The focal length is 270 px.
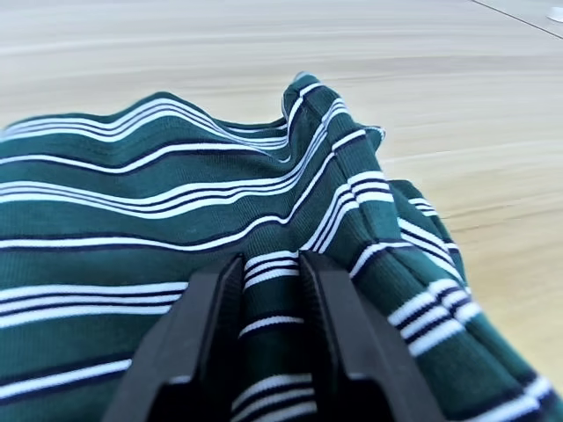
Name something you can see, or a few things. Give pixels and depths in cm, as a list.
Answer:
- striped cloth [177, 201]: 12.0 cm

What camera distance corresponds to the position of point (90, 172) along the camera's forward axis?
0.124m

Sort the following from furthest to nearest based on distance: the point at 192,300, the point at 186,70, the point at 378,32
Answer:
the point at 378,32 → the point at 186,70 → the point at 192,300

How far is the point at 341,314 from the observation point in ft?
0.213

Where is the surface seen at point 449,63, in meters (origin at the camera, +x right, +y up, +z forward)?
(0.168, 0.162, 0.265)

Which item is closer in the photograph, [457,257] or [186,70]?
[457,257]

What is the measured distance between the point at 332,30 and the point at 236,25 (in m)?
0.104

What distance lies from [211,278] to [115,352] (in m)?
0.046

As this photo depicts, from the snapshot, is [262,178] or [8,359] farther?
[262,178]

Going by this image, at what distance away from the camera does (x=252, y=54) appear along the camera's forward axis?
0.812 ft

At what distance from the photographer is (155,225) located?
0.115m

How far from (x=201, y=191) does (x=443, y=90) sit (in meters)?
0.233

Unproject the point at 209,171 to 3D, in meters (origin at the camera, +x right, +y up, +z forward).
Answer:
(-0.034, 0.026, 0.129)

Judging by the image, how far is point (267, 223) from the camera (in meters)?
0.118

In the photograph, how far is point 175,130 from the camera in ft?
0.433

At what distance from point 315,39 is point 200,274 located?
0.291m

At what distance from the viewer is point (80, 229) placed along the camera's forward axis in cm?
10.5

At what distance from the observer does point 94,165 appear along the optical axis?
4.99 inches
